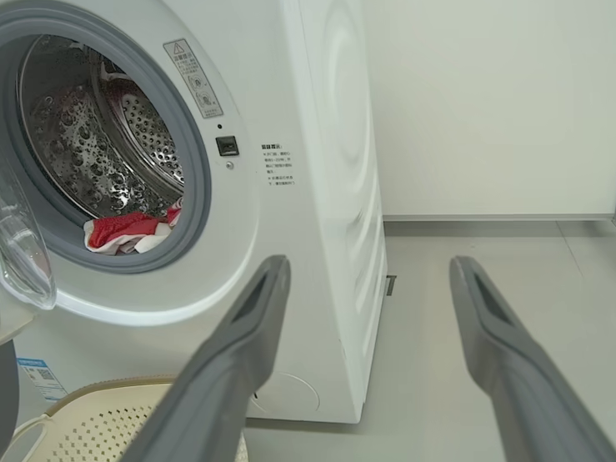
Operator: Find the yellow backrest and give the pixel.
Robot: I can't see the yellow backrest here.
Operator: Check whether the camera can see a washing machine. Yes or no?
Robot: yes
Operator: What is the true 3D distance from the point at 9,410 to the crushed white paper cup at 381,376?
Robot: The camera can't see the crushed white paper cup from here.
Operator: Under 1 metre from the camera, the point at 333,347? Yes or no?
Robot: yes
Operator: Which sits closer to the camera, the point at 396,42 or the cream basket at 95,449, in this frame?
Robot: the cream basket at 95,449
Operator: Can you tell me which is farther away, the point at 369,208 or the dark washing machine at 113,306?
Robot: There isn't a dark washing machine in this view.
